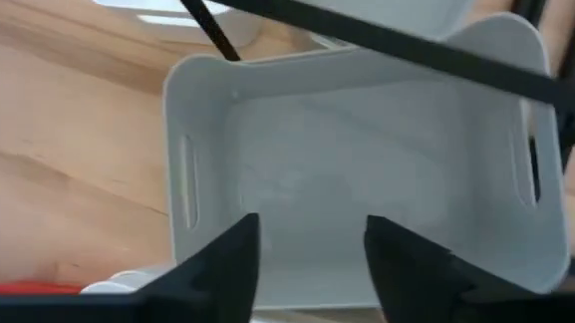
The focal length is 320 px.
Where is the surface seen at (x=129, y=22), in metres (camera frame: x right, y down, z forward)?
(-0.174, -0.153, 0.356)

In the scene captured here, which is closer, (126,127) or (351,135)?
(351,135)

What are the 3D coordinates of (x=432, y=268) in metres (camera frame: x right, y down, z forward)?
(0.031, 0.023, 0.067)

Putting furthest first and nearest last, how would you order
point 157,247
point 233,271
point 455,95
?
point 157,247 > point 455,95 > point 233,271

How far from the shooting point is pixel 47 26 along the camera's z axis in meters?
0.37

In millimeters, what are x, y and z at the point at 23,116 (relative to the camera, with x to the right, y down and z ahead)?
(-299, -51, 363)

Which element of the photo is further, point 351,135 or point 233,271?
point 351,135

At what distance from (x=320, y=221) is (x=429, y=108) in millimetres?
139

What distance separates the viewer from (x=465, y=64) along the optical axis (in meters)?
0.14

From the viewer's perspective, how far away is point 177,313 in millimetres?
41

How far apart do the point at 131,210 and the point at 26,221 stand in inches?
5.00

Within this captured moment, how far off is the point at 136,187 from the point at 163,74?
12.4 cm

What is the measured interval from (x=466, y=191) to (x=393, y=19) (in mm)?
178

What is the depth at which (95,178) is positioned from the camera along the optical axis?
13.57 inches

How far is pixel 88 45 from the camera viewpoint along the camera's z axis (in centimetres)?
36.0

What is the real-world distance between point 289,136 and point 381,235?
0.703 ft

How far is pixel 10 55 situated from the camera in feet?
1.22

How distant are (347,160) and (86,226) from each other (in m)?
0.28

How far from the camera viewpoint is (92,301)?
34 millimetres

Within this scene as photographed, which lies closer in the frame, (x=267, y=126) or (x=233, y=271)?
(x=233, y=271)

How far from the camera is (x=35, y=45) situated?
368 millimetres

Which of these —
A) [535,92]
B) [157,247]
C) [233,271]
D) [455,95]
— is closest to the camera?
[233,271]

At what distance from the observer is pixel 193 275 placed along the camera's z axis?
6.3 centimetres
